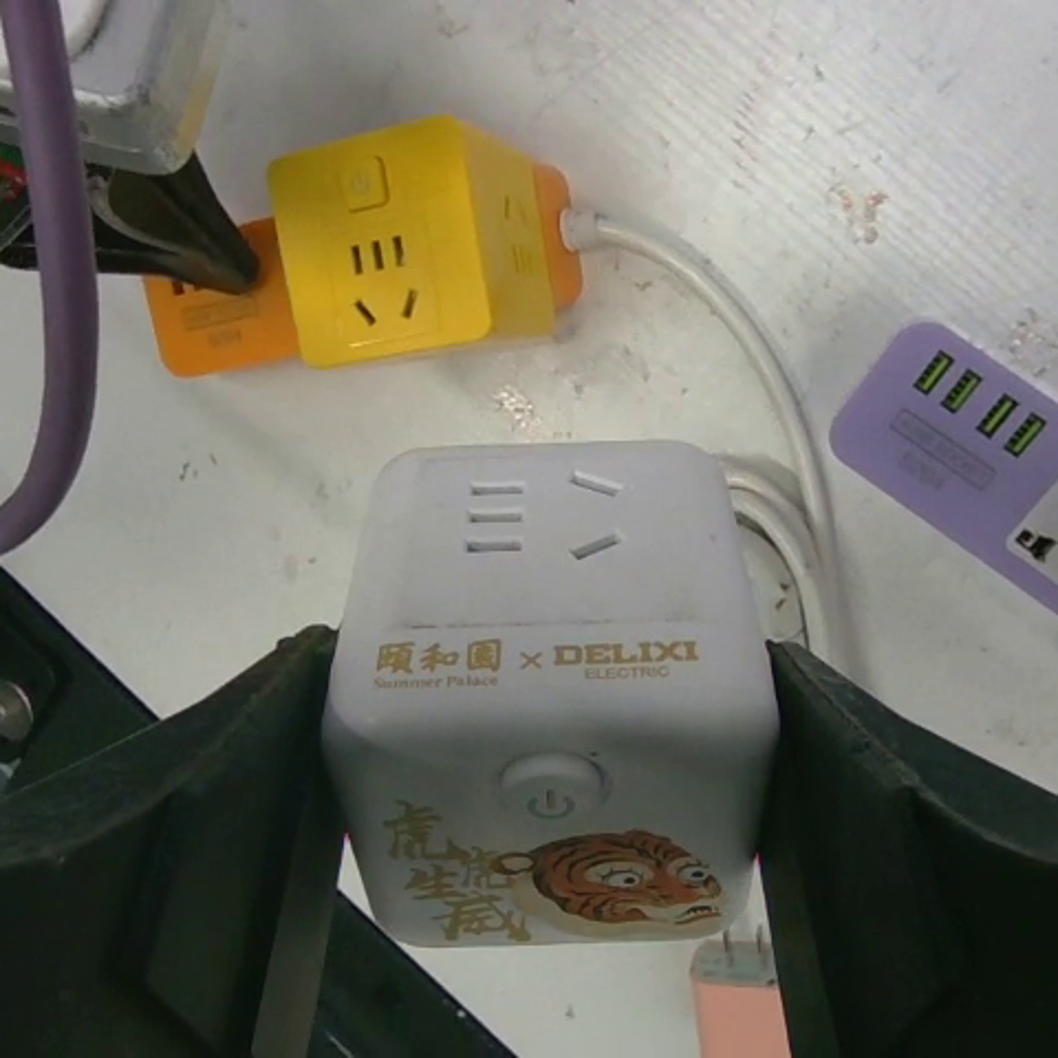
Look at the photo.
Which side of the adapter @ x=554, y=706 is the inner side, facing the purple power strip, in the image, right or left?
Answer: Right
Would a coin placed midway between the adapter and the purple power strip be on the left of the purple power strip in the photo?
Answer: Yes
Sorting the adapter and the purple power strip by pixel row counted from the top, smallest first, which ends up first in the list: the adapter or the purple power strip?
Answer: The purple power strip
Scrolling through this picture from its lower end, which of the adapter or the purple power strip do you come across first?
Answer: The adapter
